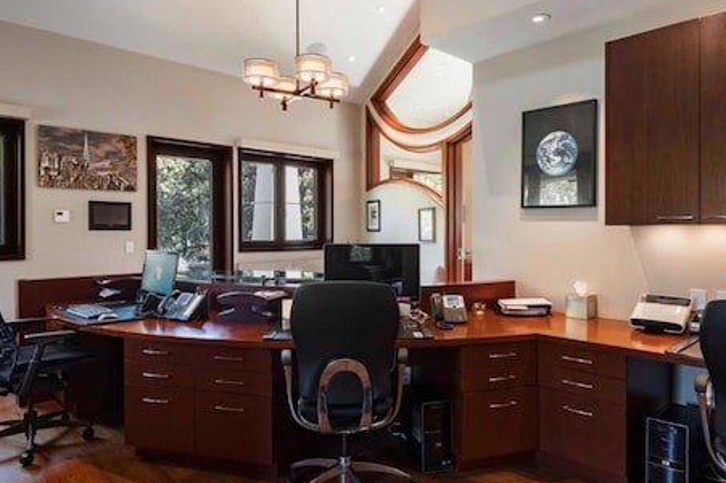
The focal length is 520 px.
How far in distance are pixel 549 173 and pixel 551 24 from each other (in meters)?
0.93

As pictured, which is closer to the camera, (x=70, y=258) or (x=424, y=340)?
(x=424, y=340)

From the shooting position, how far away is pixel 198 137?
587 centimetres

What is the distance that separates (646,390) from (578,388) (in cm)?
35

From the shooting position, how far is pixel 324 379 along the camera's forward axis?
231 centimetres

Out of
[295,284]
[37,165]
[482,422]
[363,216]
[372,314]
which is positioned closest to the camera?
[372,314]

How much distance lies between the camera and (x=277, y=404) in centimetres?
273

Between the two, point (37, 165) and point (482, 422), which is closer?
point (482, 422)

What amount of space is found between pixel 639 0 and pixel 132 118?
15.4 feet

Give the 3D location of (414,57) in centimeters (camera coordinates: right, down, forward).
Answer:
(63, -224, 626)

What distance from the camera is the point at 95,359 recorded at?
3.48 m

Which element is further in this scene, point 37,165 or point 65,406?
point 37,165

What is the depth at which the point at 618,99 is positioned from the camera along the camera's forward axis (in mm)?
2845

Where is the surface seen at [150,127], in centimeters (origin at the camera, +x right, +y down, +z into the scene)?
(-223, -119, 554)

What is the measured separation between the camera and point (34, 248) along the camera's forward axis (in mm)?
4929

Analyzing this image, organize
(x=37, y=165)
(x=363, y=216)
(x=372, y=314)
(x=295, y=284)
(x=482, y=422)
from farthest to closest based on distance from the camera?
(x=363, y=216), (x=37, y=165), (x=295, y=284), (x=482, y=422), (x=372, y=314)

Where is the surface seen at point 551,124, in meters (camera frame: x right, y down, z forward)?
(1.27, -0.79, 3.43)

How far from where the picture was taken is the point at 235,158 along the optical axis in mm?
6179

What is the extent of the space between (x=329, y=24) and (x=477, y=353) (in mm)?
4294

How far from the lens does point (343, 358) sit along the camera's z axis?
2.30m

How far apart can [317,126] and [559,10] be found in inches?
170

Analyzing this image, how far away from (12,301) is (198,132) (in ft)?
8.06

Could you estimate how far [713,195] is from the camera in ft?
8.20
